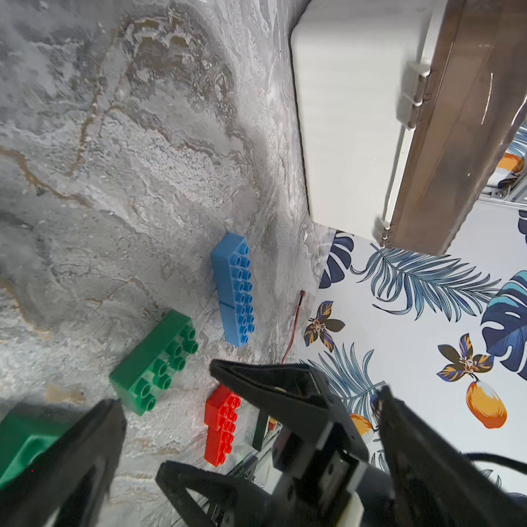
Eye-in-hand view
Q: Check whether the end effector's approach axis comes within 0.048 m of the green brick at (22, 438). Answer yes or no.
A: no
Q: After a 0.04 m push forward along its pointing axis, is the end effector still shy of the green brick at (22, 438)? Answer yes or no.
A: no
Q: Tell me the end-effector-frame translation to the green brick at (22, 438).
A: 0.106 m to the left, then 0.046 m down, then 0.022 m forward
